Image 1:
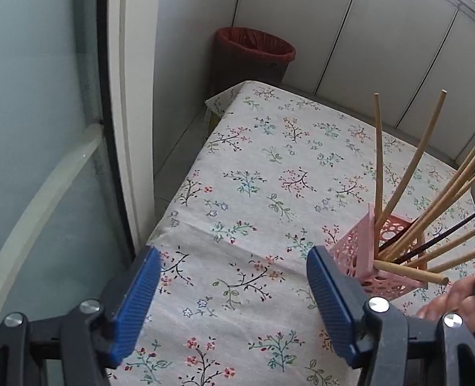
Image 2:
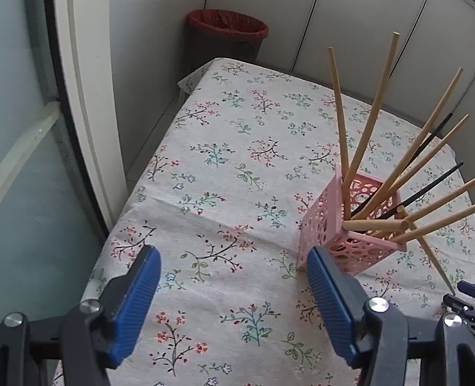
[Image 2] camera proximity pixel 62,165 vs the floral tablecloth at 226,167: pixel 62,165
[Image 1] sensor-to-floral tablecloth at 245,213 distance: 33.5 cm
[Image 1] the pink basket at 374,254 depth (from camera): 22.5 cm
